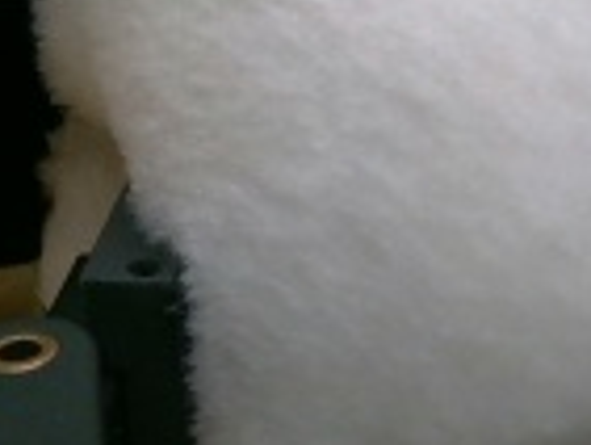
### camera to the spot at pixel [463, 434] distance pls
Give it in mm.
75

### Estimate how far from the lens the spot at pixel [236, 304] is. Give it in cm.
7.6

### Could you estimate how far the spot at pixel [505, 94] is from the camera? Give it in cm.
7.0

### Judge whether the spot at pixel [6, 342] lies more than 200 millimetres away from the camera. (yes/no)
no

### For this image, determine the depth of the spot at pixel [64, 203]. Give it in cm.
9.8

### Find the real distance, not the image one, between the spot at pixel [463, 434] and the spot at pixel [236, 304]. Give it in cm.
2.1

